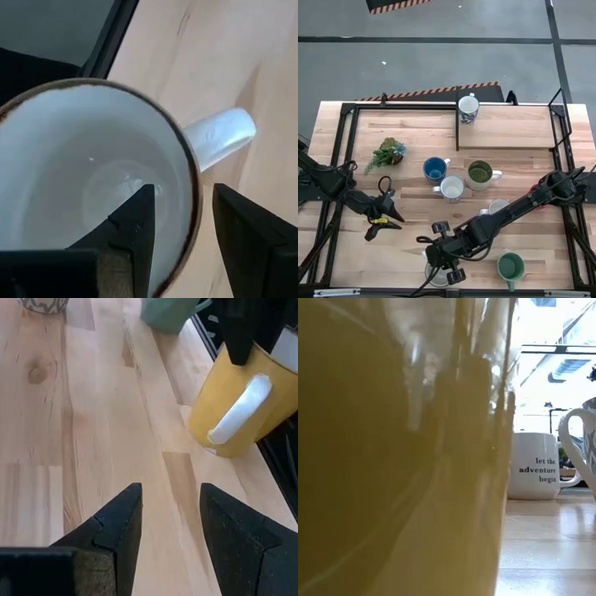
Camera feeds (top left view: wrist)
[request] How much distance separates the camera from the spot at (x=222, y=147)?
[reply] around 12.2 centimetres
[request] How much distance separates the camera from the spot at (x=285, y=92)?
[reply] around 21.7 centimetres
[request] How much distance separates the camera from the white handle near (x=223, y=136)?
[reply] around 12.2 centimetres
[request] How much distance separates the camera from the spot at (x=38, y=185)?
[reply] around 12.2 centimetres
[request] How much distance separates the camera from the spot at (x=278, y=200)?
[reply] around 20.0 centimetres
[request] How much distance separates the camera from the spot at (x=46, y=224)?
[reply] around 12.4 centimetres
